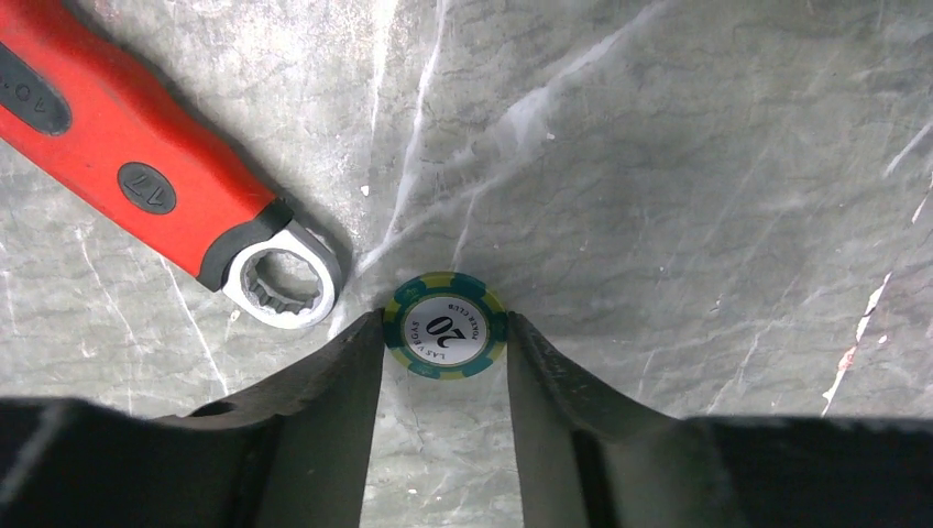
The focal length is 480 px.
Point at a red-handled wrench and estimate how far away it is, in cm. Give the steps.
Position in the image: (132, 182)
Endpoints: (113, 221), (193, 120)
Apparent span = √((193 − 113)² + (221 − 120)²) = 129 px
Physical span ≈ 3.4 cm
Depth = focal length × physical span ÷ apparent span = 480 × 3.4 ÷ 129 = 12.7 cm
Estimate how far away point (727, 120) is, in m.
0.122
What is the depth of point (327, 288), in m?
0.134
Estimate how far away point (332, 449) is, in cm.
8.1
